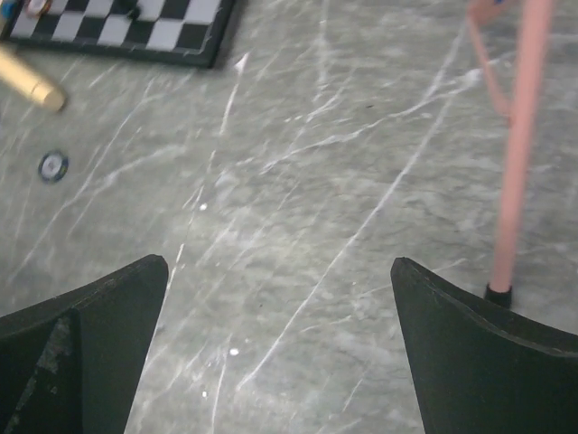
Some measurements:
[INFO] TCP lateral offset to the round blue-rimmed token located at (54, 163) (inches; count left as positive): 10.7
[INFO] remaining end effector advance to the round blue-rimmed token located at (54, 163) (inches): 10.1
